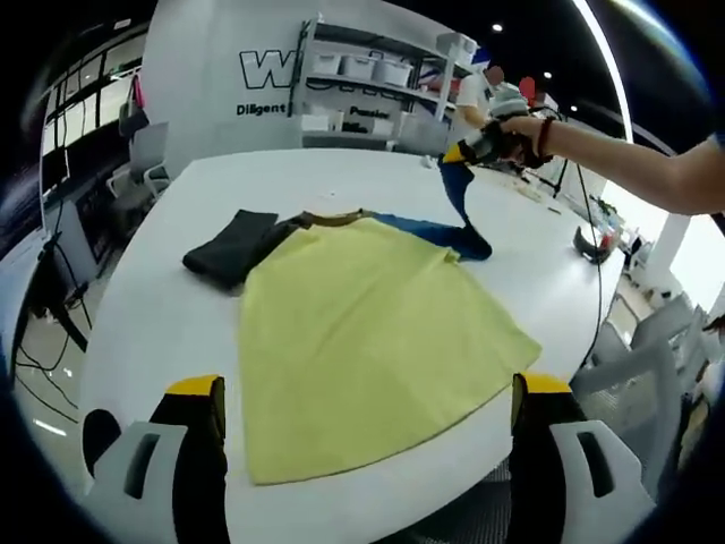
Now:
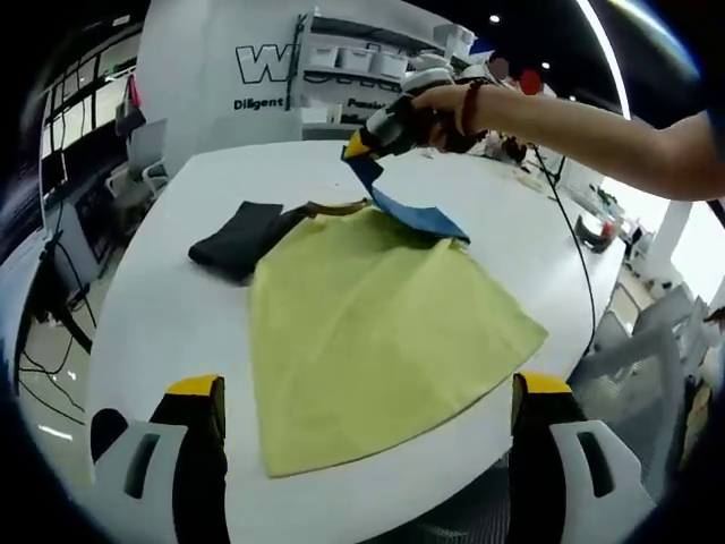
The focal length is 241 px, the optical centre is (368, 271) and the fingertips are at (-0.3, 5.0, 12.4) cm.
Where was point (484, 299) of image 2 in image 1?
[476, 314]
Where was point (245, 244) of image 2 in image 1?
[238, 253]
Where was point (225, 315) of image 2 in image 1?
[215, 325]
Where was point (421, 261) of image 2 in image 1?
[414, 274]
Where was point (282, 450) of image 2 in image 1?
[267, 459]
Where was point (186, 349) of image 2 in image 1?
[176, 355]
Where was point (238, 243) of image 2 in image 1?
[231, 251]
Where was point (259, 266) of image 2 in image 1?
[251, 276]
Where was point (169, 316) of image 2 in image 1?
[161, 322]
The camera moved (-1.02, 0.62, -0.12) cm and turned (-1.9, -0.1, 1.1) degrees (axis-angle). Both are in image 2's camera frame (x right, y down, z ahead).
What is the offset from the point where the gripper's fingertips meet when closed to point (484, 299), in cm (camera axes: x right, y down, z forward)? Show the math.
In image 1: (476, 314)
Lens distortion: small
With the camera's turn undone = (476, 314) rotated by (1.9, 0.1, -1.1) degrees = (477, 304)
Shift in x = 477 − 484 = -7 px, too small to triangulate
Depth by eye ≈ 31.3 cm
Right of the camera ≈ 16.6 cm
Down from the camera ≈ 4.0 cm
From the fingertips = (right, down, depth) − fingertips = (16.6, 4.0, 31.3) − (-0.3, 5.0, 12.4) = (16.9, -1.0, 18.9) cm
Between the fingers? no
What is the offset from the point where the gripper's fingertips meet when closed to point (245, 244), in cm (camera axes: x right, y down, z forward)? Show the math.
In image 1: (238, 253)
Lens distortion: too large to triangulate
Depth by eye ≈ 29.6 cm
Right of the camera ≈ -16.7 cm
Down from the camera ≈ -3.8 cm
From the fingertips = (right, down, depth) − fingertips = (-16.7, -3.8, 29.6) − (-0.3, 5.0, 12.4) = (-16.4, -8.8, 17.2) cm
Between the fingers? no
